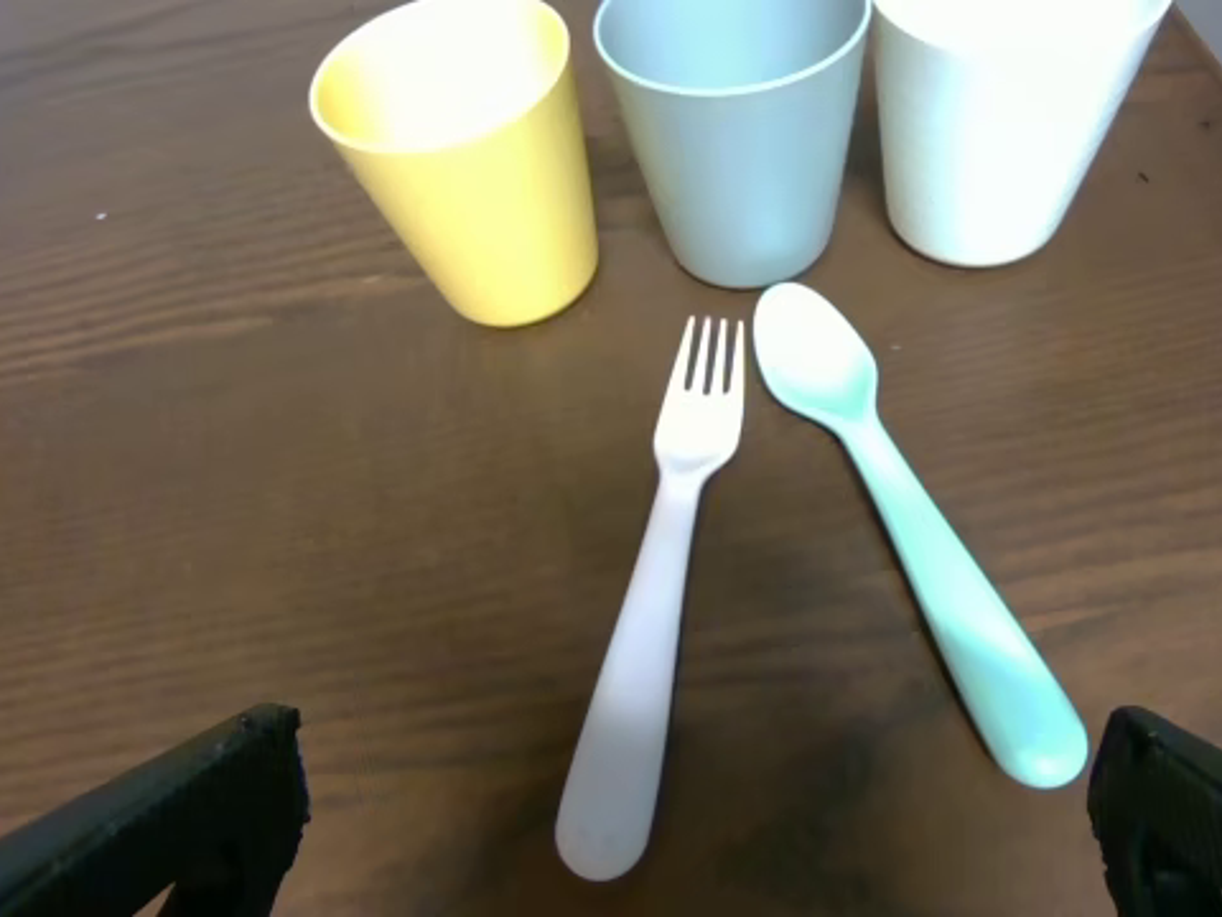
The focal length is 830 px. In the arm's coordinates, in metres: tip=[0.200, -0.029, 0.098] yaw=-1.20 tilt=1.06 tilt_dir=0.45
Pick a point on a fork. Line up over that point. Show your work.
Fork: at (609, 798)
Where the gripper would land: (742, 882)
Error right in the image ≈ -0.031 m
Error up in the image ≈ 0.017 m
Image right, in the arm's axes = (cos(yaw), sin(yaw)) = (cos(-1.20), sin(-1.20)) = (0.362, -0.932)
Image up, in the arm's axes = (-sin(yaw), cos(yaw)) = (0.932, 0.362)
Move = error right × image right + error up × image up = -0.031 × (0.362, -0.932) + 0.017 × (0.932, 0.362) = (0.005, 0.035) m
Target = tip + move = (0.200, -0.029) + (0.005, 0.035) = (0.205, 0.006) m
Length of the move = √(0.005² + 0.035²) = 0.035 m
Lined up to begin with (within 0.02 m)? 0.035 ≥ 0.02, so no
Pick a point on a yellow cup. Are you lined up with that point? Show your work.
Yellow cup: at (444, 100)
Where the gripper would land: (742, 882)
Error right in the image ≈ -0.087 m
Error up in the image ≈ 0.221 m
Image right, in the arm's axes = (cos(yaw), sin(yaw)) = (cos(-1.20), sin(-1.20)) = (0.362, -0.932)
Image up, in the arm's axes = (-sin(yaw), cos(yaw)) = (0.932, 0.362)
Move = error right × image right + error up × image up = -0.087 × (0.362, -0.932) + 0.221 × (0.932, 0.362) = (0.174, 0.161) m
Target = tip + move = (0.200, -0.029) + (0.174, 0.161) = (0.374, 0.132) m
Length of the move = √(0.174² + 0.161²) = 0.237 m
Lined up (within 0.02 m)? 0.237 ≥ 0.02, so no
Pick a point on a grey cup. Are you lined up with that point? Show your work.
Grey cup: at (734, 67)
Where the gripper would land: (742, 882)
Error right in the image ≈ 0.007 m
Error up in the image ≈ 0.236 m
Image right, in the arm's axes = (cos(yaw), sin(yaw)) = (cos(-1.20), sin(-1.20)) = (0.362, -0.932)
Image up, in the arm's axes = (-sin(yaw), cos(yaw)) = (0.932, 0.362)
Move = error right × image right + error up × image up = 0.007 × (0.362, -0.932) + 0.236 × (0.932, 0.362) = (0.222, 0.079) m
Target = tip + move = (0.200, -0.029) + (0.222, 0.079) = (0.422, 0.050) m
Length of the move = √(0.222² + 0.079²) = 0.236 m
Lined up (within 0.02 m)? 0.236 ≥ 0.02, so no
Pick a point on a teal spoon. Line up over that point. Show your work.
Teal spoon: at (818, 365)
Where the gripper would land: (742, 882)
Error right in the image ≈ 0.028 m
Error up in the image ≈ 0.140 m
Image right, in the arm's axes = (cos(yaw), sin(yaw)) = (cos(-1.20), sin(-1.20)) = (0.362, -0.932)
Image up, in the arm's axes = (-sin(yaw), cos(yaw)) = (0.932, 0.362)
Move = error right × image right + error up × image up = 0.028 × (0.362, -0.932) + 0.140 × (0.932, 0.362) = (0.141, 0.025) m
Target = tip + move = (0.200, -0.029) + (0.141, 0.025) = (0.341, -0.004) m
Length of the move = √(0.141² + 0.025²) = 0.143 m
Lined up to begin with (within 0.02 m)? 0.143 ≥ 0.02, so no
